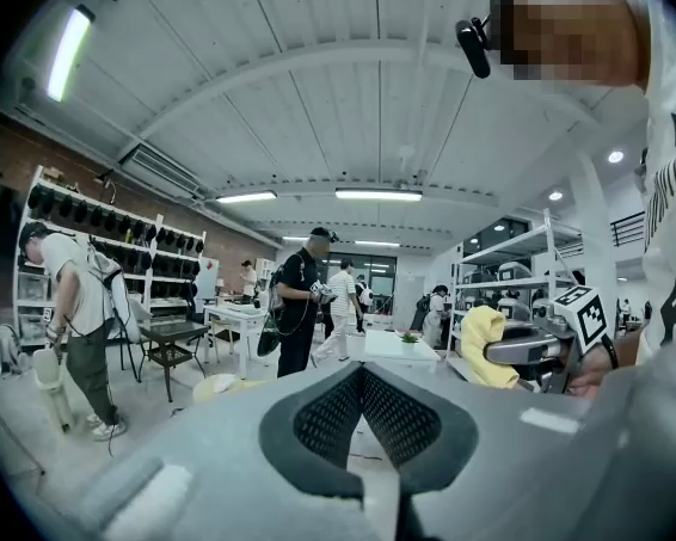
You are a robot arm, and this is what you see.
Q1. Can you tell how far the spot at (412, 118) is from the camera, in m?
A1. about 1.4 m

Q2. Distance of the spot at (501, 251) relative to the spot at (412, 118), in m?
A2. about 1.9 m

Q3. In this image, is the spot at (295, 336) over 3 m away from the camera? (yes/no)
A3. no

